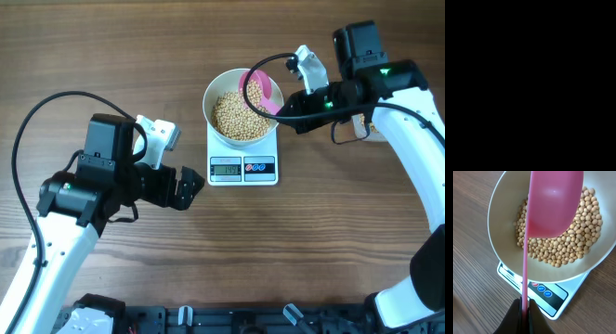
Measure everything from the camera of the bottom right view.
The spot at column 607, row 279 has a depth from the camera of 9.2 inches.
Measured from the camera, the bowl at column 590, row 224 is 7.8 inches away.
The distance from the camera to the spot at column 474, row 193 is 14.5 inches.
